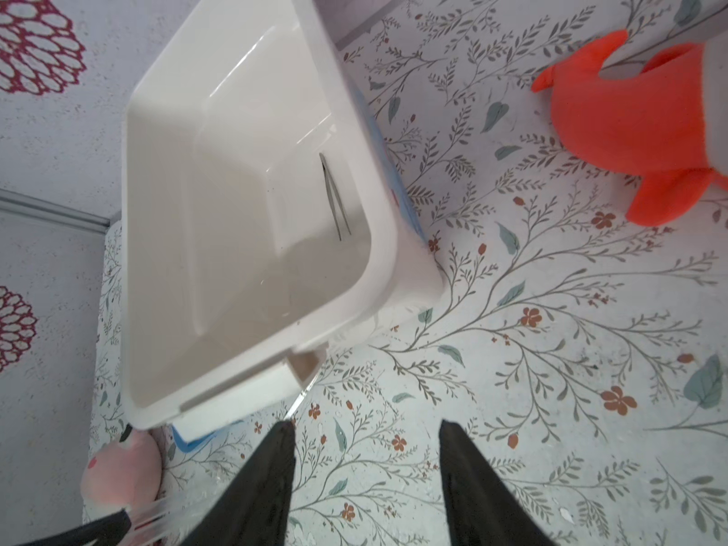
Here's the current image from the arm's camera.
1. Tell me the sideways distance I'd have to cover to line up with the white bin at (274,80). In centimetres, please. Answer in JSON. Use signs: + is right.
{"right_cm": -10.0}
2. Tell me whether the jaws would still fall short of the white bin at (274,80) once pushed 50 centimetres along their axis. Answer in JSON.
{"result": false}
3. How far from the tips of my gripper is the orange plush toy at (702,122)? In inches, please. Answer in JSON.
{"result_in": 9.3}
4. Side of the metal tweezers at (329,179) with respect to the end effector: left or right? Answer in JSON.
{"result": "left"}
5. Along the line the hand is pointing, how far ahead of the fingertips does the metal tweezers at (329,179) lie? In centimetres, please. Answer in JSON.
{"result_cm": 33.1}
